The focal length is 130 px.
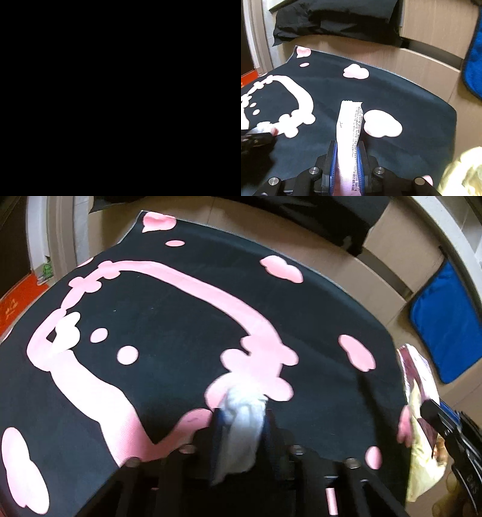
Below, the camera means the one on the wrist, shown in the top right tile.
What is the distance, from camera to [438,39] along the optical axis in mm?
226

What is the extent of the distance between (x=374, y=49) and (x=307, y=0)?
11.75 inches

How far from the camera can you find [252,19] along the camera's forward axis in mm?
495

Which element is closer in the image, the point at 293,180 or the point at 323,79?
the point at 293,180

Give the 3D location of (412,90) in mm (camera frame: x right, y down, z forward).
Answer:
(119, -18, 295)

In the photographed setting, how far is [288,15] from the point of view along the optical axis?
17.16 inches

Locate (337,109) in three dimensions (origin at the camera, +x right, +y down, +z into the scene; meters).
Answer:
(-0.047, 0.022, 0.255)

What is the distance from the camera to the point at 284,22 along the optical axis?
0.466m

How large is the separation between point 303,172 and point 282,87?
32.4cm

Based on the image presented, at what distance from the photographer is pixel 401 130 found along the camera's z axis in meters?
0.215

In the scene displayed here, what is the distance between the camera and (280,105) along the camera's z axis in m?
0.262

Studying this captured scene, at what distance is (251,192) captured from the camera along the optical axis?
0.104 m

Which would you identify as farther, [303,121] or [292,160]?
[303,121]

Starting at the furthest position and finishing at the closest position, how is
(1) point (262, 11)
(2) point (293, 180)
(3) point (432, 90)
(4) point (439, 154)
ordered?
(1) point (262, 11) → (3) point (432, 90) → (4) point (439, 154) → (2) point (293, 180)

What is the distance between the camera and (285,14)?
0.447 metres

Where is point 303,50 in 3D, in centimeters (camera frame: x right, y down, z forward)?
(-24.6, -21.1, 51.3)

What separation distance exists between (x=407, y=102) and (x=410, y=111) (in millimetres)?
28

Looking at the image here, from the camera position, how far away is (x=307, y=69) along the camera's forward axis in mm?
404

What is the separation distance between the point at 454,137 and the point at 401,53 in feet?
0.714

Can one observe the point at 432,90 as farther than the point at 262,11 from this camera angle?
No

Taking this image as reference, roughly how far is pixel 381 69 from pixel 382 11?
16.0 cm

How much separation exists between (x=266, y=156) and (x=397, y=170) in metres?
0.205

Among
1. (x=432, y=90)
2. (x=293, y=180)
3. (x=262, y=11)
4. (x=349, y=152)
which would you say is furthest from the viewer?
(x=262, y=11)
